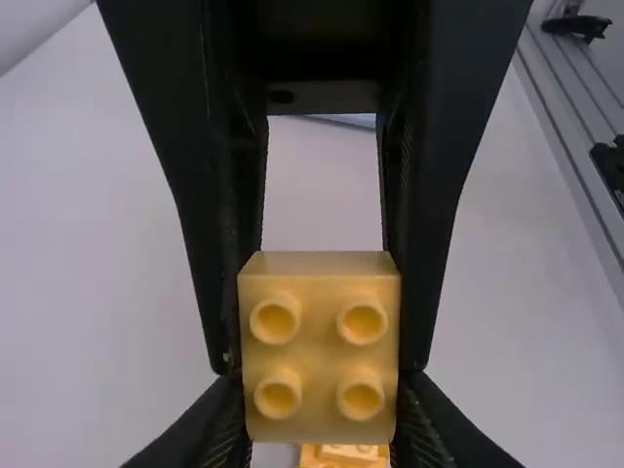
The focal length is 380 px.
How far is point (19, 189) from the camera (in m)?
0.33
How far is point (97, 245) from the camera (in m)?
0.31
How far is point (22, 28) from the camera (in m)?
0.46
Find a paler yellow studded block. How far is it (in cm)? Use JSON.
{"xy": [319, 311], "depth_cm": 7.1}
